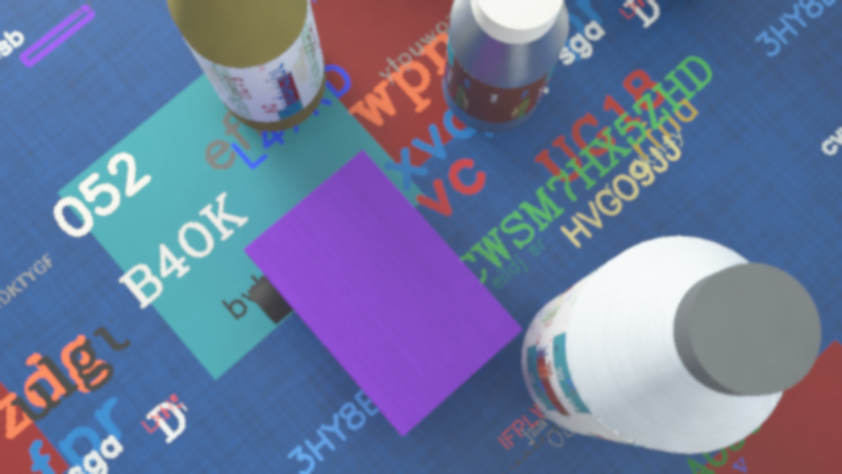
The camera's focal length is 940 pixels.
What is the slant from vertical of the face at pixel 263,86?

0 deg

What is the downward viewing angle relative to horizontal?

80 deg

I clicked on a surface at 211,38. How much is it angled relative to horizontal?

68 deg

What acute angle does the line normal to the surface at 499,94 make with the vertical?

90 deg

